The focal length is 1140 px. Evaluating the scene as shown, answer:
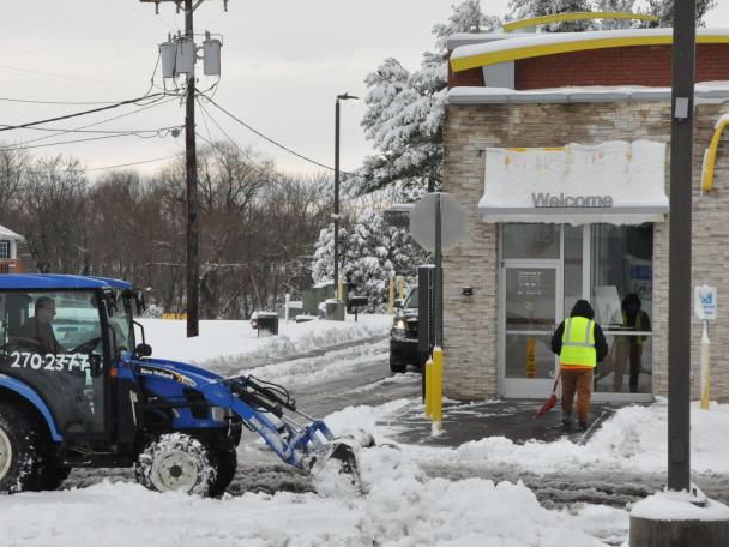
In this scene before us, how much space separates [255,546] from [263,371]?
15.7 meters

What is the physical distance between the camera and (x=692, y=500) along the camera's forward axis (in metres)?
6.45

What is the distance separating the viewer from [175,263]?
2830 inches

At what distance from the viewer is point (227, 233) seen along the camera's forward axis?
236 feet

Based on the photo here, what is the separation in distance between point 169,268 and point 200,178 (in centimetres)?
667

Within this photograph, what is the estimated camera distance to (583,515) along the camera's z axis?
9.40m

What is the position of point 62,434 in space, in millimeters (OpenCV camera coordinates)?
(-2672, 1429, 9952)

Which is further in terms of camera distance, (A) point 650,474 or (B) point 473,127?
(B) point 473,127

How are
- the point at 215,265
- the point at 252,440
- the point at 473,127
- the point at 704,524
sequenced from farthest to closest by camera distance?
the point at 215,265
the point at 473,127
the point at 252,440
the point at 704,524

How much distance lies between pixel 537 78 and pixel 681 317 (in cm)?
1233

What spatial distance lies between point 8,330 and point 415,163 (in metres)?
37.4

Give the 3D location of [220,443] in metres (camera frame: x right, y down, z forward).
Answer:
(-1.30, 1.52, 10.13)

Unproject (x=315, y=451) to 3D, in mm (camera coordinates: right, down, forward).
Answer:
(-424, 1554, 9890)

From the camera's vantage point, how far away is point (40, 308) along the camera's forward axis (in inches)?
397

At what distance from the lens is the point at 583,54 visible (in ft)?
60.6

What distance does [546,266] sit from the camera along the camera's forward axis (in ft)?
60.1

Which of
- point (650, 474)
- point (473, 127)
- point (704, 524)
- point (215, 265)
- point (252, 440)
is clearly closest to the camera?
point (704, 524)

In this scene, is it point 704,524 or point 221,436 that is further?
point 221,436

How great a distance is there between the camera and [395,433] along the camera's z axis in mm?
14865

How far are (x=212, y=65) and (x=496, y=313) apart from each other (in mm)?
15948

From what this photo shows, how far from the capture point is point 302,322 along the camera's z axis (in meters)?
39.5

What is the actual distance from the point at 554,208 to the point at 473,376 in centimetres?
294

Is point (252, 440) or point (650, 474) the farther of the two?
point (252, 440)
